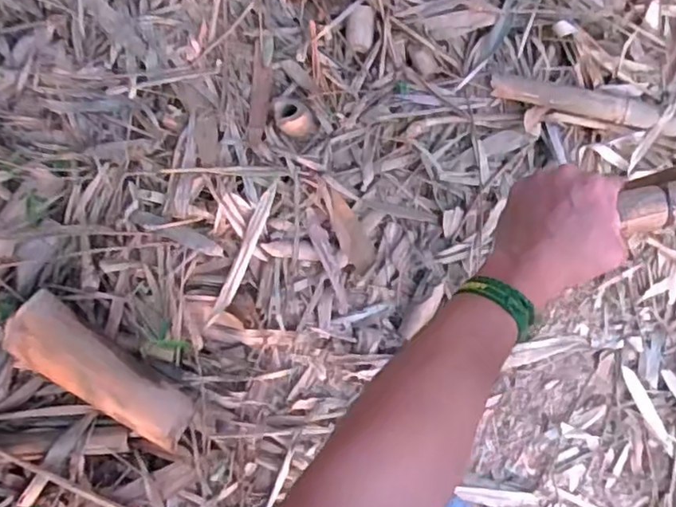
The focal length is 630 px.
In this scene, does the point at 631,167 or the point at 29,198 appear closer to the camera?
the point at 631,167

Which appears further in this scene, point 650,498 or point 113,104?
point 113,104

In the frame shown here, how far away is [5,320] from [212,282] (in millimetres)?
409

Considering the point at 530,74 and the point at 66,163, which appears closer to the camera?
the point at 530,74

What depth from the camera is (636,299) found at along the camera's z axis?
1160 millimetres

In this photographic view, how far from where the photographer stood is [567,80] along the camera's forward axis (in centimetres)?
119.5

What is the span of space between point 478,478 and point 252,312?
0.537 meters

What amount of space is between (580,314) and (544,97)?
43.1cm

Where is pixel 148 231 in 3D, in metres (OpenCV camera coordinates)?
(-0.377, -0.045, 1.308)

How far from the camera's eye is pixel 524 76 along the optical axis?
1.215m

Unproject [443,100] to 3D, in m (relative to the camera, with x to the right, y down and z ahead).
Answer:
(0.216, -0.311, 1.259)

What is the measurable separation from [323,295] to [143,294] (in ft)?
1.186

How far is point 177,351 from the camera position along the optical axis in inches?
50.59

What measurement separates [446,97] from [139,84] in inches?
25.18

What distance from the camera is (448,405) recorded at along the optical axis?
365mm

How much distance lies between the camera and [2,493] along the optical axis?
1.321 metres

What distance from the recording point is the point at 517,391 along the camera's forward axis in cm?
119.3

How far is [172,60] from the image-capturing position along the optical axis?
1.354m

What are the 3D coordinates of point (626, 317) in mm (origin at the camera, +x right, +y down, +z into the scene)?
(553, 123, 1164)

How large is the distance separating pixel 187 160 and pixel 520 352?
75.9 cm

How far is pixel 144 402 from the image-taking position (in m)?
1.267
